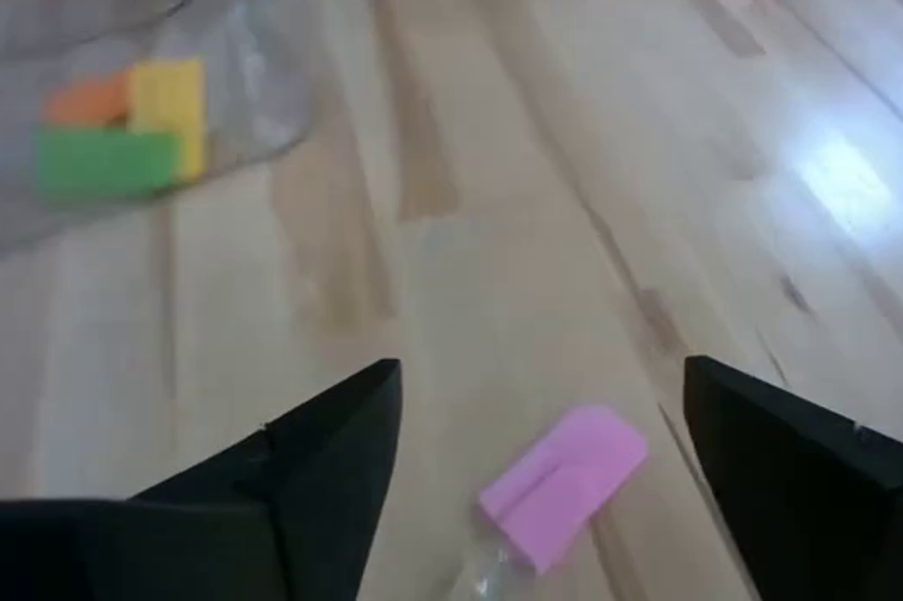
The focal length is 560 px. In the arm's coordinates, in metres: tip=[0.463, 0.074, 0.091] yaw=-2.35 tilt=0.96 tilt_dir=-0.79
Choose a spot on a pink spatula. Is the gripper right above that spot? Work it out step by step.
Pink spatula: at (563, 489)
Spot straight below the gripper: (532, 509)
Gap right in the picture ≈ 0.010 m
Gap up in the picture ≈ 0.007 m
Picture right, in the arm's axes = (cos(yaw), sin(yaw)) = (cos(-2.35), sin(-2.35)) = (-0.703, -0.711)
Picture up, in the arm's axes = (-sin(yaw), cos(yaw)) = (0.711, -0.703)
Move = gap right × picture right + gap up × picture up = 0.010 × (-0.703, -0.711) + 0.007 × (0.711, -0.703) = (-0.002, -0.012) m
New position = tip + move = (0.463, 0.074) + (-0.002, -0.012) = (0.461, 0.062) m
Length of the move = √((-0.002)² + (-0.012)²) = 0.012 m
Lined up (within 0.02 m)? 0.012 < 0.02, so yes
